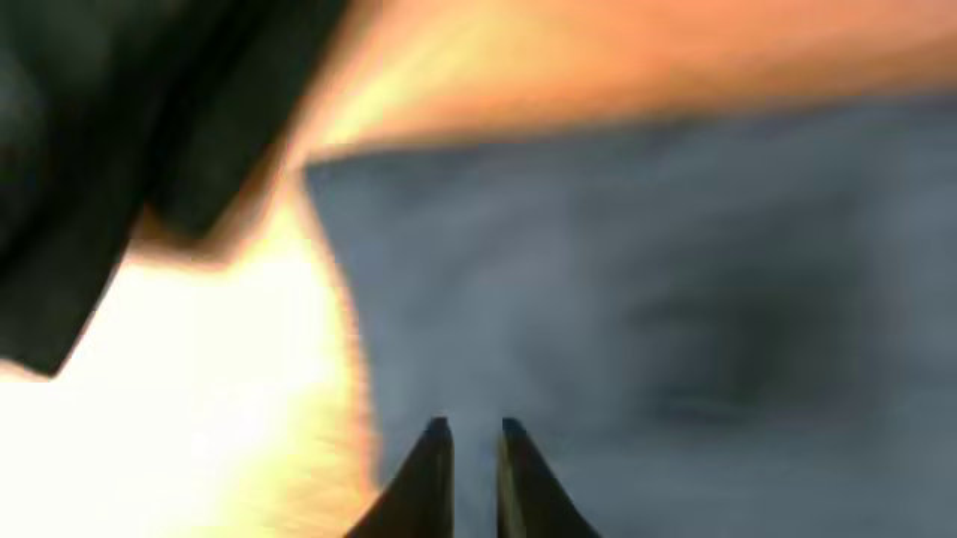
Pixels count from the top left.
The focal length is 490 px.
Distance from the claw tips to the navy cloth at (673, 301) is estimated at 9.3 cm.
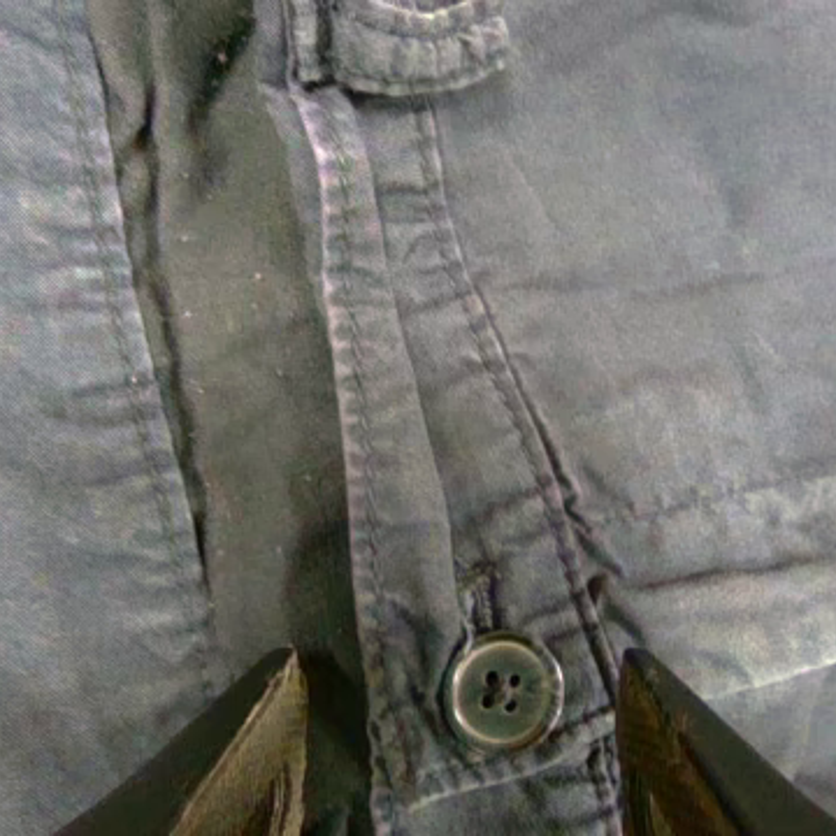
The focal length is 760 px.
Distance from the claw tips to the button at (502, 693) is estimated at 1.8 cm.
